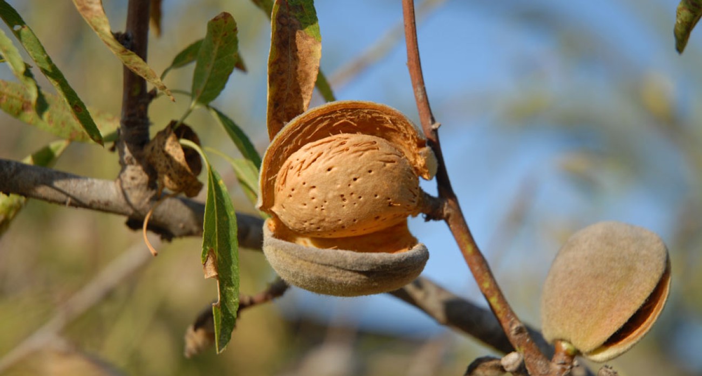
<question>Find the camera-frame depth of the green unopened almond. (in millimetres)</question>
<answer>228 mm</answer>
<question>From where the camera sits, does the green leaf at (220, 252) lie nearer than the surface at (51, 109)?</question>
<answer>yes</answer>
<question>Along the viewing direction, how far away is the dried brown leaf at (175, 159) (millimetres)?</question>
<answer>228 mm</answer>
